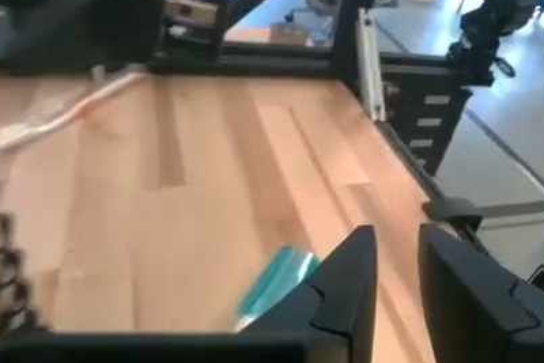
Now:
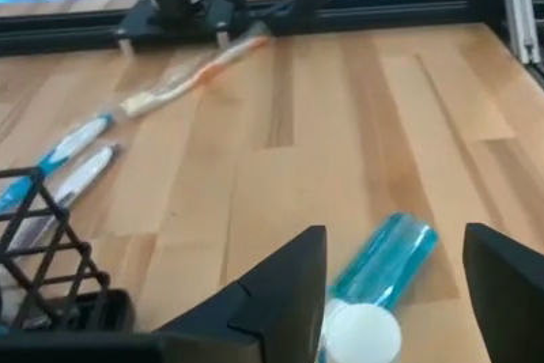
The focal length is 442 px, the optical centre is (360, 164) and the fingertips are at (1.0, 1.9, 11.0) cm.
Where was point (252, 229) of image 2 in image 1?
[156, 262]
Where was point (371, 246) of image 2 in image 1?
[269, 273]
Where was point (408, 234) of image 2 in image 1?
[296, 262]
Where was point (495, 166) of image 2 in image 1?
[356, 206]
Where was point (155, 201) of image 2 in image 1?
[50, 238]
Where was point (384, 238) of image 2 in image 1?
[278, 266]
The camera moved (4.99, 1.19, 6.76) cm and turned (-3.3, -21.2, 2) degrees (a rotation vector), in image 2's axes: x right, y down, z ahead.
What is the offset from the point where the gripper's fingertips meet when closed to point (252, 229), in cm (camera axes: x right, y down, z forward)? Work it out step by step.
Match in image 1: (156, 262)
Lens distortion: small
With the camera's turn undone = (156, 262) rotated by (3.3, 21.2, -2) degrees = (336, 232)
Parallax in x = 336 − 252 = 84 px
Pixels from centre = 336 − 360 = -24 px
Depth = (focal length × move right − pixels from centre × move ahead) ÷ parallax = (442 × 4.99 − (-24) × 6.76) ÷ 84 = (2205.58 − (-162.24)) ÷ 84 = 2367.82 ÷ 84 = 28.2 cm
Right of the camera = (x − centre x) × depth ÷ focal length = (252 − 360) × 28.2 ÷ 442 = -6.9 cm
Down from the camera = (y − centre y) × depth ÷ focal length = (229 − 164) × 28.2 ÷ 442 = 4.1 cm
Offset = (right, down, depth) − fingertips = (-6.9, 4.1, 28.2) − (1.0, 1.9, 11.0) = (-7.9, 2.2, 17.2) cm
Between the fingers? no
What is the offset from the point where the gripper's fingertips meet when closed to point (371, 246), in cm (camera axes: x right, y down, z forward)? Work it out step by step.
Match in image 1: (269, 273)
Lens distortion: small
With the camera's turn undone = (269, 273) rotated by (3.3, 21.2, -2) degrees = (438, 246)
Parallax in x = 438 − 371 = 67 px
Pixels from centre = 438 − 360 = 78 px
Depth = (focal length × move right − pixels from centre × move ahead) ÷ parallax = (442 × 4.99 − 78 × 6.76) ÷ 67 = (2205.58 − 527.28) ÷ 67 = 1678.3 ÷ 67 = 25.0 cm
Right of the camera = (x − centre x) × depth ÷ focal length = (371 − 360) × 25.0 ÷ 442 = 0.6 cm
Down from the camera = (y − centre y) × depth ÷ focal length = (246 − 164) × 25.0 ÷ 442 = 4.6 cm
Offset = (right, down, depth) − fingertips = (0.6, 4.6, 25.0) − (1.0, 1.9, 11.0) = (-0.4, 2.7, 14.0) cm
Between the fingers? no
